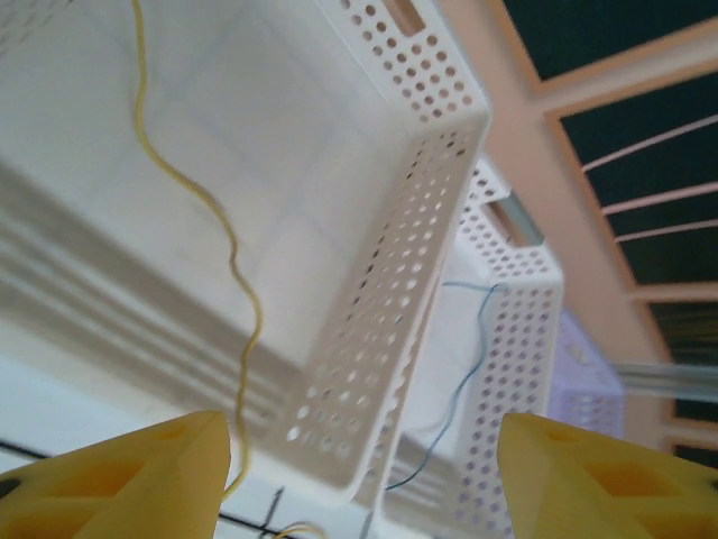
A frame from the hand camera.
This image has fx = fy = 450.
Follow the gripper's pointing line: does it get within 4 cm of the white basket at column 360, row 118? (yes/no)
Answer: yes
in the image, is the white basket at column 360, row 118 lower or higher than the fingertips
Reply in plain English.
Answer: In the image, the white basket at column 360, row 118 appears higher than the fingertips.
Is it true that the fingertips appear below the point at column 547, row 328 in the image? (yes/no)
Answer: Yes.
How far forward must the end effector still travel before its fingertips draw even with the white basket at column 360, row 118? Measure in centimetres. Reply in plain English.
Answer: In the pointing direction, the distance still to close between the jaws and the white basket at column 360, row 118 is 33 cm.
